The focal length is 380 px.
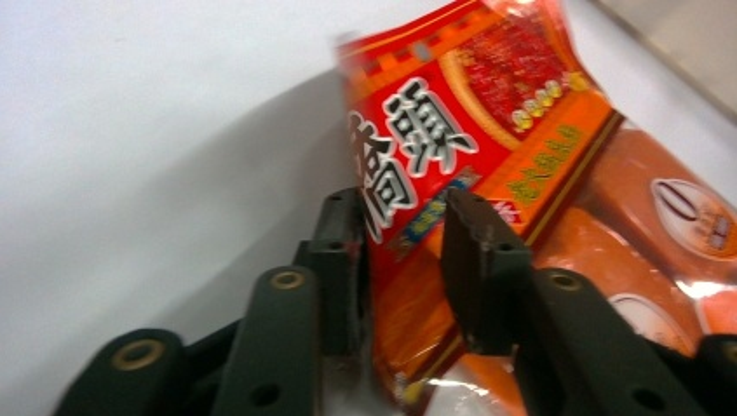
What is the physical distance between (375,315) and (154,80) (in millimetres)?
94

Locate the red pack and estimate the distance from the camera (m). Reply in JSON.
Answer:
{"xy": [452, 174], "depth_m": 0.108}

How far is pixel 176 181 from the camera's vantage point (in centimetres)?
10.1

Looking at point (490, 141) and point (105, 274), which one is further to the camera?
point (490, 141)

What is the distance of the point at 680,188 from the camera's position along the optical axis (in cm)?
13.0

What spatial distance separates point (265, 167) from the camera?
11.2cm

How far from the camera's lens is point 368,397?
3.32 inches

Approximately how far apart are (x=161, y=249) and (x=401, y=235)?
0.194 ft

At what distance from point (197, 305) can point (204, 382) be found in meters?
0.03

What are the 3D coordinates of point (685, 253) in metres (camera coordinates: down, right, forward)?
(0.013, 0.094, 0.112)

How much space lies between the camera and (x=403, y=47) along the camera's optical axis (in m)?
0.13

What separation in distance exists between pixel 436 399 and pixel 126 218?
0.277ft

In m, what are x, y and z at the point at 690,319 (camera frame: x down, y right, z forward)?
(0.030, 0.086, 0.100)

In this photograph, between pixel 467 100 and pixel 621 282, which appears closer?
pixel 621 282

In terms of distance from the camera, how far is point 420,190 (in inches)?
3.99

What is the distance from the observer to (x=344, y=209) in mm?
90

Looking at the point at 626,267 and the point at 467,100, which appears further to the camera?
the point at 467,100

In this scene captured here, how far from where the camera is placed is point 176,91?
0.373 ft
